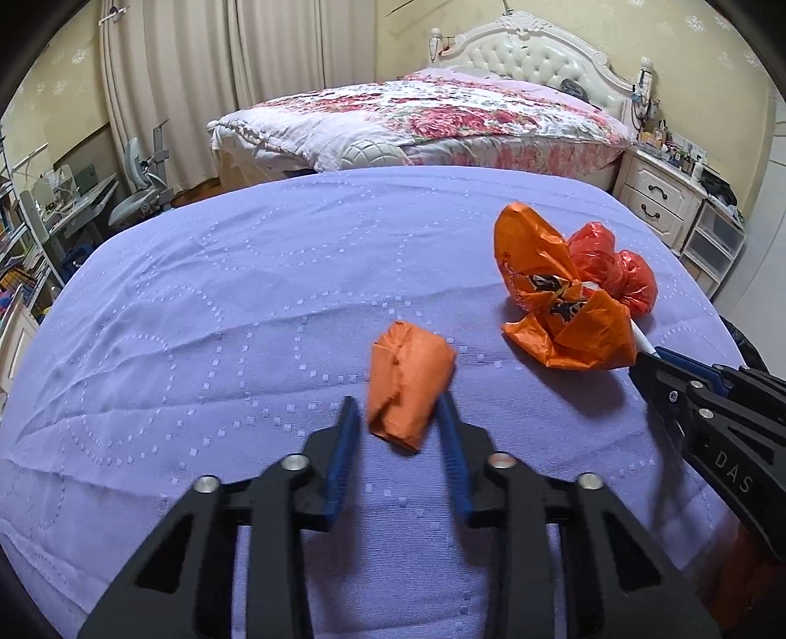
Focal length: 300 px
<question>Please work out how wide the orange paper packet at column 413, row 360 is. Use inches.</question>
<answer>1.2 in</answer>
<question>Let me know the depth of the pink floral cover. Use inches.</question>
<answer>20.2 in</answer>
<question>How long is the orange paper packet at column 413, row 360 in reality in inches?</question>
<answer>2.0 in</answer>
